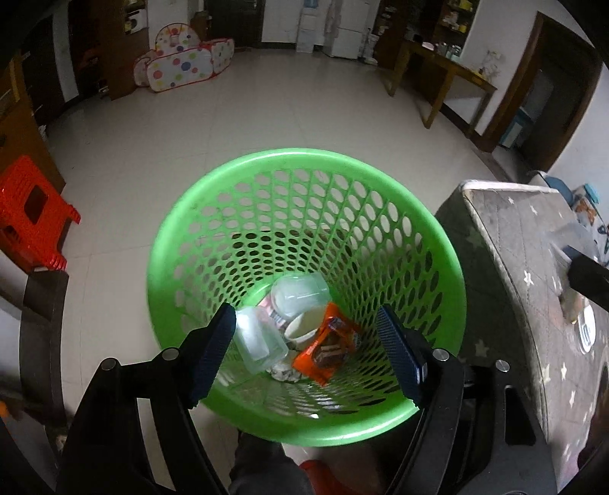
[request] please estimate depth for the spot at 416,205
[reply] It's roughly 0.218 m from the lens.
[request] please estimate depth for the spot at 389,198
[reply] It's roughly 0.234 m from the lens.
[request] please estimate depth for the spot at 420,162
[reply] It's roughly 1.495 m from the lens.
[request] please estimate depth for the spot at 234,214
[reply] It's roughly 0.243 m from the lens.
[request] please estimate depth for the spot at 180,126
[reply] It's roughly 1.316 m from the lens.
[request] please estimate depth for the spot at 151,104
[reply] It's roughly 1.521 m from the lens.
